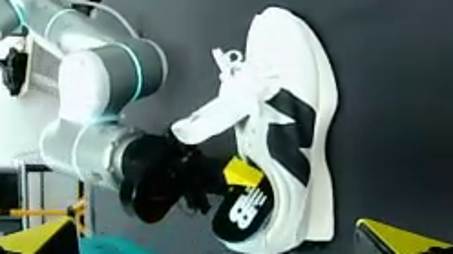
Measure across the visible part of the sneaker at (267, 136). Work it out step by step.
True span ≈ 23.4 cm
Opposite edges: (232, 52), (311, 240)
Span in the image = √((311 − 232)² + (240 − 52)²) = 204 px
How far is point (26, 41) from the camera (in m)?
2.839
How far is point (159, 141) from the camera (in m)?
0.476
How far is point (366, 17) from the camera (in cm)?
40.2
